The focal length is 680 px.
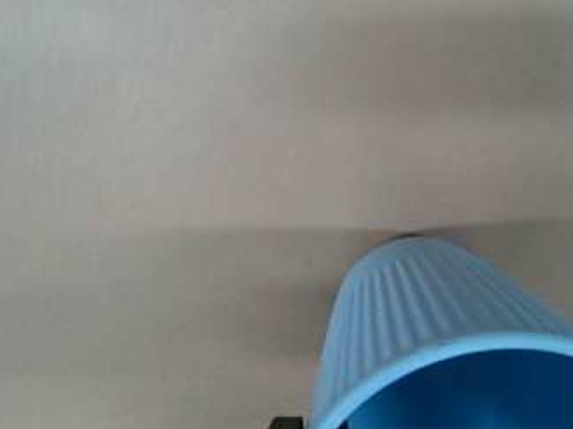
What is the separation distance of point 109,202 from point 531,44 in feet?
0.487

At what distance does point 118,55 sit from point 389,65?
8.7 cm

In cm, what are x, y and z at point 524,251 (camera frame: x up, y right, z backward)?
(-1.3, 8.2, -22.7)

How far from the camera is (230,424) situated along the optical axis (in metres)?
0.253

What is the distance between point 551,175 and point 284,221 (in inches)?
3.56

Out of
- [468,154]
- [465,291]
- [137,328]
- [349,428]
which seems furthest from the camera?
[137,328]

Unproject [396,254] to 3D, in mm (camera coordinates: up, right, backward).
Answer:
(-12, 34, -205)

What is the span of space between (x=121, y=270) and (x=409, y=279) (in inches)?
4.45

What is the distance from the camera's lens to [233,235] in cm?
23.5

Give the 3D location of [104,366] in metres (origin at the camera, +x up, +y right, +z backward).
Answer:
(-0.056, -0.066, -0.252)

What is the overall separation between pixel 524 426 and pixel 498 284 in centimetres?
5.1

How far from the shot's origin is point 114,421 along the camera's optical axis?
25.7 centimetres

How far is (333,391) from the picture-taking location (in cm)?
13.0

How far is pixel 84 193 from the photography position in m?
0.236

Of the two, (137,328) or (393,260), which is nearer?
(393,260)

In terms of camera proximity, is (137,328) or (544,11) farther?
(137,328)

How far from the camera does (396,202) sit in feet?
0.744

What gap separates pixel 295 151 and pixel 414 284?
0.251 feet

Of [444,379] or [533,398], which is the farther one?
[444,379]

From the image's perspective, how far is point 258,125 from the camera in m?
0.225

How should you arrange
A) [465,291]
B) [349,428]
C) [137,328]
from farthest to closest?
[137,328] → [349,428] → [465,291]

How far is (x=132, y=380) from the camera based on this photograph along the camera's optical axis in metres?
0.252

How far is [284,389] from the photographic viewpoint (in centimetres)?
24.7
